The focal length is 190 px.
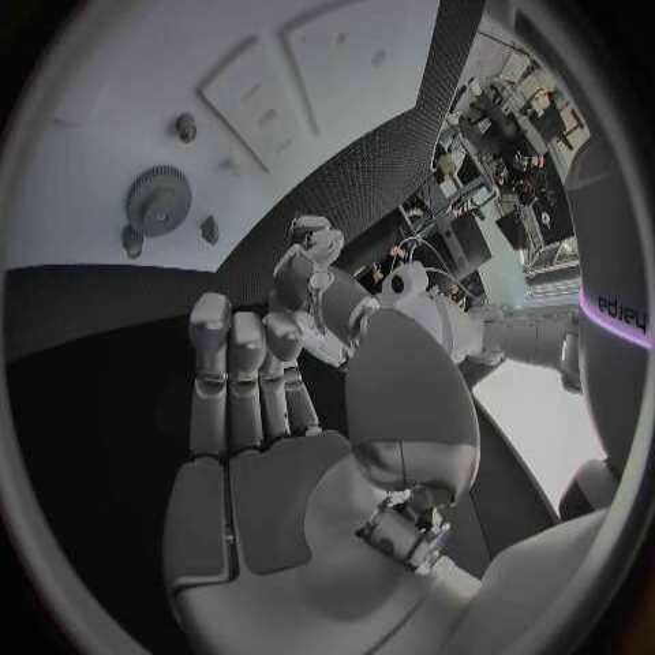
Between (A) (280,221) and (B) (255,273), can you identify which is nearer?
(A) (280,221)

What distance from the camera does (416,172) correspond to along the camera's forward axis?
38.3cm

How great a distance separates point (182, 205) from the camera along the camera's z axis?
12.2 cm

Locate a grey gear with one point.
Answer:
(161, 202)

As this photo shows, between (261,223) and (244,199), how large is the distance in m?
0.065

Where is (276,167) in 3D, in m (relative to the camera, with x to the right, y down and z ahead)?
(-0.052, -0.147, 0.177)

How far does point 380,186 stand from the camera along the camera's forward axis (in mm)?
366

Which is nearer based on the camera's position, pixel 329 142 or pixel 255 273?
pixel 329 142

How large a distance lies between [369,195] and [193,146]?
15.03 inches

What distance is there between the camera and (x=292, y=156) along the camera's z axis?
175 mm

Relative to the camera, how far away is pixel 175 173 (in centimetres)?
10.2

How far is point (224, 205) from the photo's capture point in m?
0.180

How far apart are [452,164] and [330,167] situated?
1.392 m

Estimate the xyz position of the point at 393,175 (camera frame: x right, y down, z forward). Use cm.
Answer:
(16.4, -27.9, 34.8)

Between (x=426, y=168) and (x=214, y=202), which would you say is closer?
(x=214, y=202)

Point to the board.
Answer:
(123,82)

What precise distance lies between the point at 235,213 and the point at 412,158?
377mm

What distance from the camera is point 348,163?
0.246m

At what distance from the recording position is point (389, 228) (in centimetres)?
122.5
